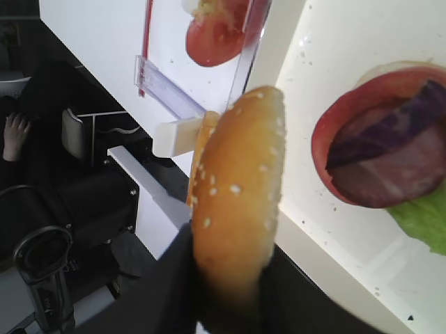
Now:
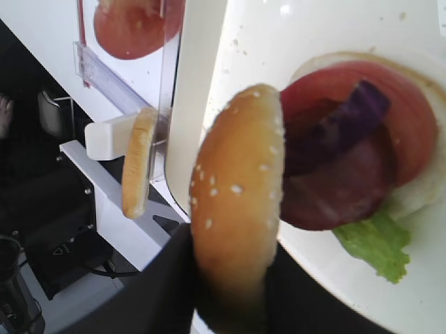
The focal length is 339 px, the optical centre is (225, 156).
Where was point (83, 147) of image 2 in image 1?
[130, 152]
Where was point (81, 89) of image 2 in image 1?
[136, 99]
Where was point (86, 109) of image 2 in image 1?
[137, 118]
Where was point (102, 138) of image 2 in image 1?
[167, 136]
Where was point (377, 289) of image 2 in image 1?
[424, 272]
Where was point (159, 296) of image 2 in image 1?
on the gripper
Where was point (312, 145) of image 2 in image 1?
[384, 132]
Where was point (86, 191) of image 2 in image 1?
[131, 192]
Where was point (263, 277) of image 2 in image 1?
on the gripper
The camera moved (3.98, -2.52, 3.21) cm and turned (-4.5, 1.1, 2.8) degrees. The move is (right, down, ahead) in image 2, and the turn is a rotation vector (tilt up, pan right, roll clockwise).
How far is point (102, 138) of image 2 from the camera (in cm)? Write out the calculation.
In image 1: (167, 136)
Lens distortion: small
With the camera's turn undone = (167, 136) rotated by (4.5, -1.1, -2.8) degrees = (158, 112)
Parallax in x = 158 - 102 = 56 px
Pixels from centre = 158 - 225 = -67 px
Depth = (focal length * move right - pixels from centre * move ahead) / parallax = (339 * 3.98 - (-67) * 3.21) / 56 = (1349.22 - (-215.07)) / 56 = 1564.29 / 56 = 27.9 cm
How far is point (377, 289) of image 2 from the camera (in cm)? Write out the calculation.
In image 1: (424, 272)
Lens distortion: small
With the camera's turn undone = (424, 272) rotated by (4.5, -1.1, -2.8) degrees = (416, 233)
Parallax in y = 233 - 289 = -56 px
Pixels from centre = 233 - 156 = 77 px
Depth = (focal length * move down - pixels from centre * move ahead) / parallax = (339 * (-2.52) - 77 * 3.21) / (-56) = (-854.28 - 247.17) / (-56) = -1101.45 / (-56) = 19.7 cm
